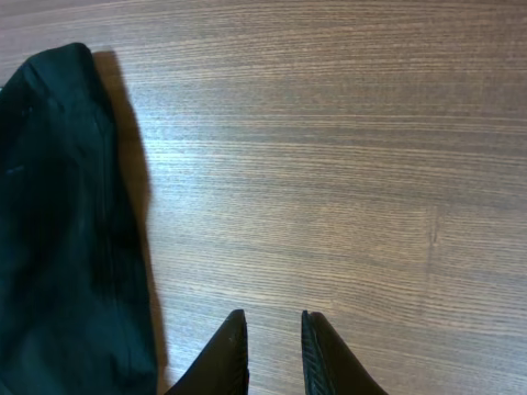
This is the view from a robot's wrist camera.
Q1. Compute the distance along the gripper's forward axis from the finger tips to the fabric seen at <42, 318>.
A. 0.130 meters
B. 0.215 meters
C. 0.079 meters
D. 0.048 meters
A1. B

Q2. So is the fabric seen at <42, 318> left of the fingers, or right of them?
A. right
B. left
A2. B

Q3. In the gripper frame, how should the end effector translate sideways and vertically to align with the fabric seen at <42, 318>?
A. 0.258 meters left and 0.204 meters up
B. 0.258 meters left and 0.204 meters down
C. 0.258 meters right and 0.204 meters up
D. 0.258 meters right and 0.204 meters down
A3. B

